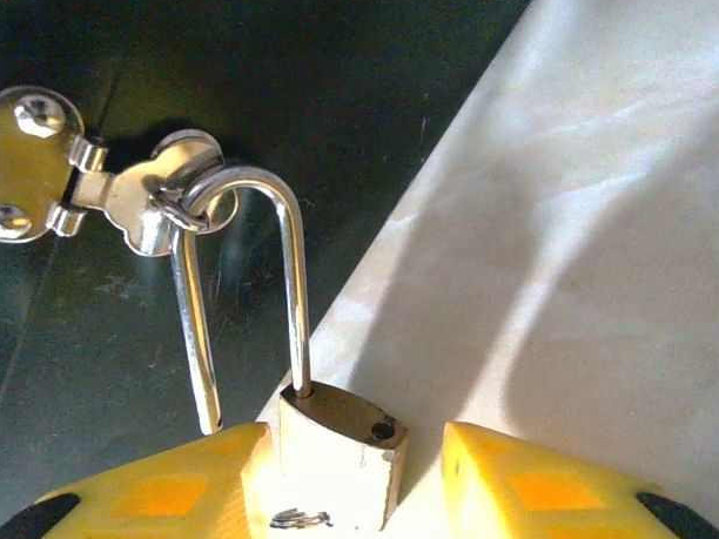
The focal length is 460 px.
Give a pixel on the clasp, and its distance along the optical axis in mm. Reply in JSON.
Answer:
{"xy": [120, 190], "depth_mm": 79}

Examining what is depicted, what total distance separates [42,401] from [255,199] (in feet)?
0.219

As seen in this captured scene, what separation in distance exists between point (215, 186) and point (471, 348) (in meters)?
0.062

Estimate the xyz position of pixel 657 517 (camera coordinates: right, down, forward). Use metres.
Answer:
(0.038, 0.032, 0.058)

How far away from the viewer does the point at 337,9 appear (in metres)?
0.085

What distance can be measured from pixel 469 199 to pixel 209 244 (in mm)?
58

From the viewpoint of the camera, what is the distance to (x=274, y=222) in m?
0.101

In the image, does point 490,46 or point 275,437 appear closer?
point 490,46

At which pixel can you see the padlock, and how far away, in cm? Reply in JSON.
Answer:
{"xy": [331, 449], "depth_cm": 10.3}

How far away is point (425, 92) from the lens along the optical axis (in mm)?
101

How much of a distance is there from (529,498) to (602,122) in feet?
0.225

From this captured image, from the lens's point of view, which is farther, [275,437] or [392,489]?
[275,437]

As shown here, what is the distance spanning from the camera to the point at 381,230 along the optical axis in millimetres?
120

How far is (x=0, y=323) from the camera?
0.288 ft

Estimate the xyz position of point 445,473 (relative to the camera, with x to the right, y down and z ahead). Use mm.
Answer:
(17, 41, 91)

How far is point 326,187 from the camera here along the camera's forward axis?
10.3 centimetres

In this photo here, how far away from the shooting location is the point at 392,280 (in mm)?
116

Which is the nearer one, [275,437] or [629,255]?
[629,255]

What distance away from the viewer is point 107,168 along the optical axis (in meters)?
0.078

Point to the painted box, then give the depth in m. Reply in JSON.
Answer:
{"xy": [331, 55], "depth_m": 0.087}
